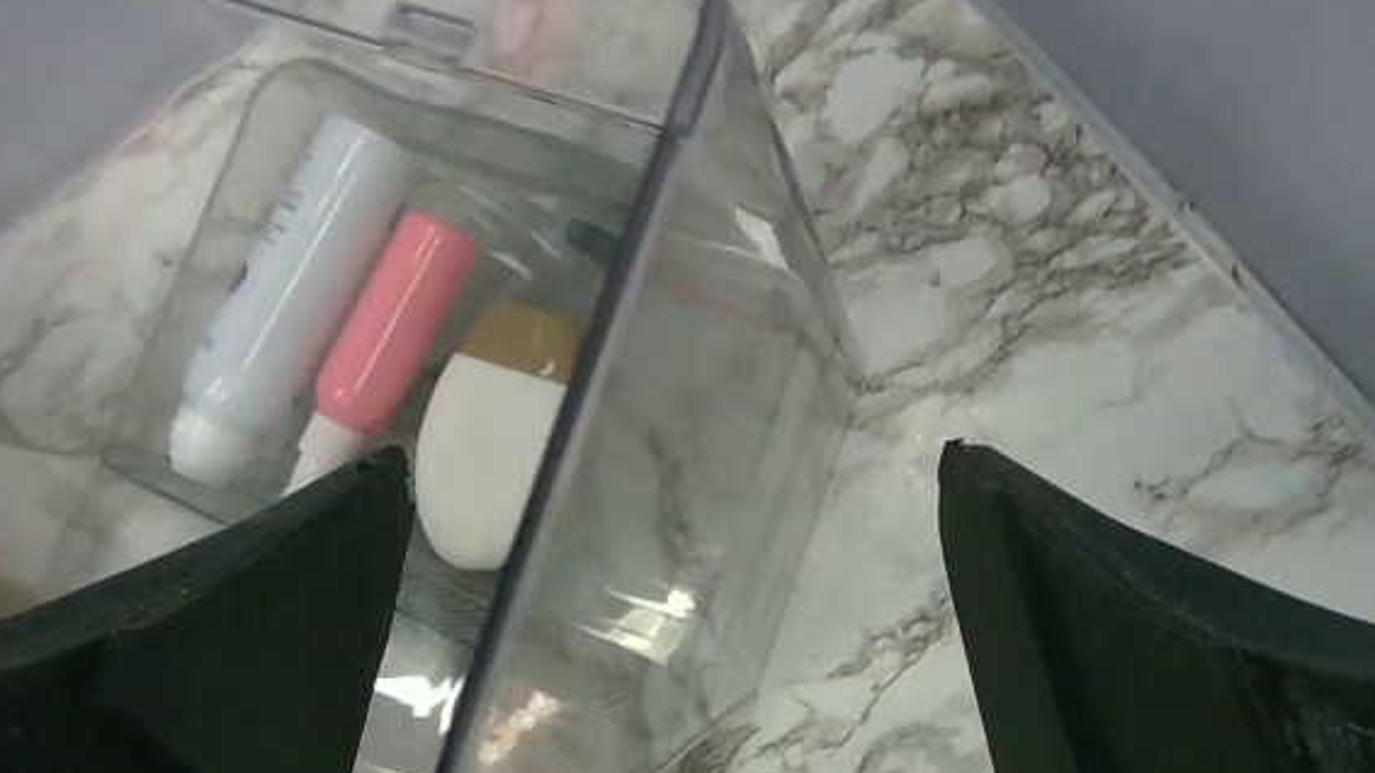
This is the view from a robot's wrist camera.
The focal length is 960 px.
How wide must the gripper open to fit around the white tube near [326, 229] in centimetres?
Measured across, the white tube near [326, 229] comes to 4.2 cm.
Length of the white tube near [326, 229] in centimetres?
The longest measurement of the white tube near [326, 229] is around 14.8 cm.
Give me the depth of the white tube near [326, 229]. I need it in centimetres.
The white tube near [326, 229] is at a depth of 36.8 cm.
